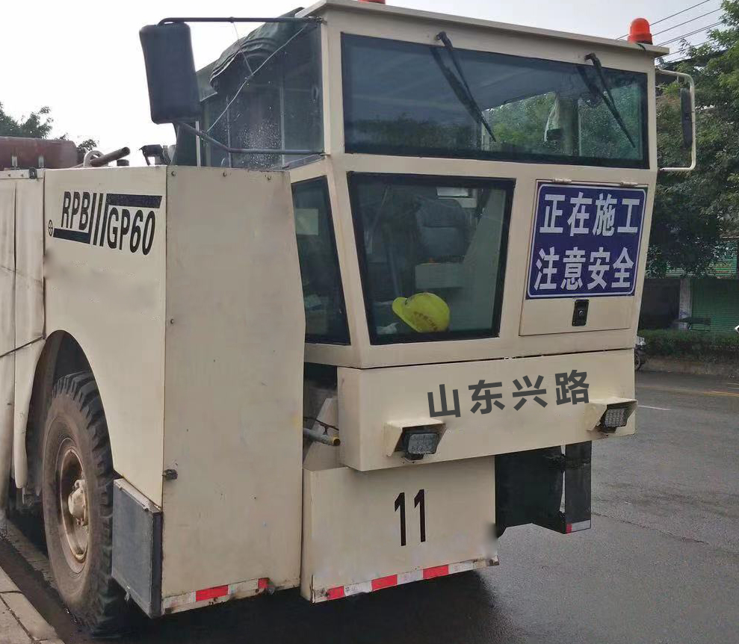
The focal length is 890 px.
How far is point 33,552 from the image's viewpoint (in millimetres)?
5909

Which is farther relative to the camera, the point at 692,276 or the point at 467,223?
the point at 692,276

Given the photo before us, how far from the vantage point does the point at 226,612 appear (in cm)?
484

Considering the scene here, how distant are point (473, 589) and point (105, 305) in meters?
2.76

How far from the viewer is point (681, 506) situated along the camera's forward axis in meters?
7.23

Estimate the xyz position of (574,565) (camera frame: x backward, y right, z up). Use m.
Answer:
(-5.67, 1.31, -1.56)

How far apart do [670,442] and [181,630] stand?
7163 mm

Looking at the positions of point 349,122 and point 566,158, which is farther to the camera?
point 566,158

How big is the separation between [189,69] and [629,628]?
3.54m

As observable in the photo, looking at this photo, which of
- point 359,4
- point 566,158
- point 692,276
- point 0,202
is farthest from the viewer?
point 692,276

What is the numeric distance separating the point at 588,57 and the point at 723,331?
2089 cm

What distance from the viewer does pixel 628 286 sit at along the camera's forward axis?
480 cm

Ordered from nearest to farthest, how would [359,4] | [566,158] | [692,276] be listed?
1. [359,4]
2. [566,158]
3. [692,276]

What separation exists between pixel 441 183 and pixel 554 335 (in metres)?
1.03

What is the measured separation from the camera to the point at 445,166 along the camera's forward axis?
13.4 ft

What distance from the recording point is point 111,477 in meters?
4.14

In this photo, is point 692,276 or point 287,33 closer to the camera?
point 287,33

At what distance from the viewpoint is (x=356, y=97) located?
150 inches

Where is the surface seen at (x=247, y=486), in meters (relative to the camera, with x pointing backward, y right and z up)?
(-3.70, -0.51, -0.69)

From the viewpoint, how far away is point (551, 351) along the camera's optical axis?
453cm

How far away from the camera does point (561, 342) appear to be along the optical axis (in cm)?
457

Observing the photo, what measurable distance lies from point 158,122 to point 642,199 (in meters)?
2.62

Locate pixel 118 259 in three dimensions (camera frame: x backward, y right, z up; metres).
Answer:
(-3.91, -1.11, 0.28)
